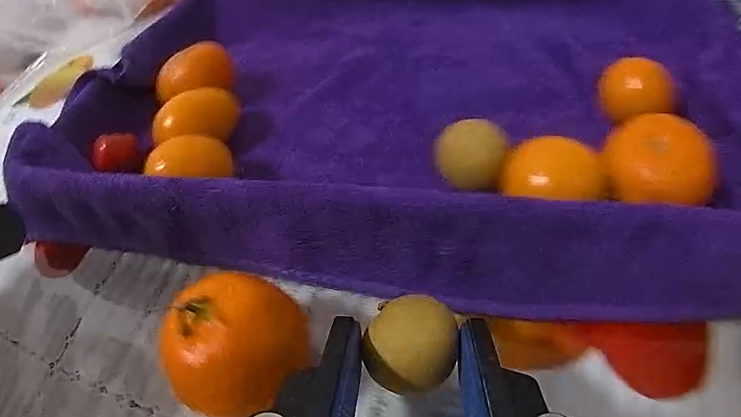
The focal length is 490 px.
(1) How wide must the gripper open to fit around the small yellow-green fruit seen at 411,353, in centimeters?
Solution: 2.2 cm
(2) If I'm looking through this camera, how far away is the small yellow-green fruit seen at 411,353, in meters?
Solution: Estimated at 0.109 m.
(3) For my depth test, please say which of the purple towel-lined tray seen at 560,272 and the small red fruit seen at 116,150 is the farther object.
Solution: the small red fruit
